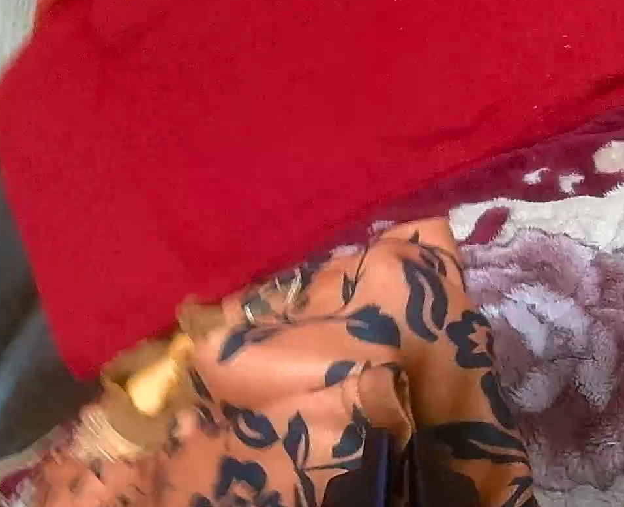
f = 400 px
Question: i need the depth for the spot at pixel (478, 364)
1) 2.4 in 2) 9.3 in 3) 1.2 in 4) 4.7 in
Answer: 4) 4.7 in

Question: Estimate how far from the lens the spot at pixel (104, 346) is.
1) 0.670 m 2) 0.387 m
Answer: 2) 0.387 m

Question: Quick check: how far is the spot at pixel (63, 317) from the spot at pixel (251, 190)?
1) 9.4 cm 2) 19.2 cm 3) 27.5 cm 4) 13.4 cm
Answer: 3) 27.5 cm

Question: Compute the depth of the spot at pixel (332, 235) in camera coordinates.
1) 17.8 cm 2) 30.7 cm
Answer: 2) 30.7 cm

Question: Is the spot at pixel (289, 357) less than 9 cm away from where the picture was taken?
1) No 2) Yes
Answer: 1) No

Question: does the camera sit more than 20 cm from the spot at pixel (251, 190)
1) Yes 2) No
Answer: 1) Yes

